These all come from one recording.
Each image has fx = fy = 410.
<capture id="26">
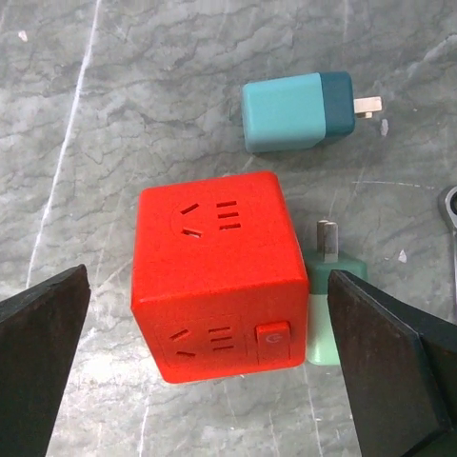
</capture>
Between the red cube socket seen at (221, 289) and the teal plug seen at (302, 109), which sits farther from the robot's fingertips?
The teal plug.
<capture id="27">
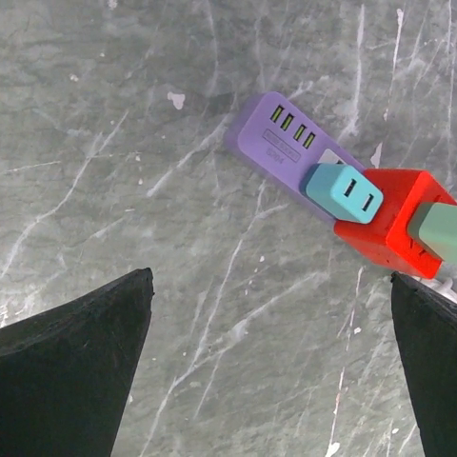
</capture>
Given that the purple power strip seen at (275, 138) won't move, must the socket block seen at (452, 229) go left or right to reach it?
Left.
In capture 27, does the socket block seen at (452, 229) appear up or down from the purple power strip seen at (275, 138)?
Down.
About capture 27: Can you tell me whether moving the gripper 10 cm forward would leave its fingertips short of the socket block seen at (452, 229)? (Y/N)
N.
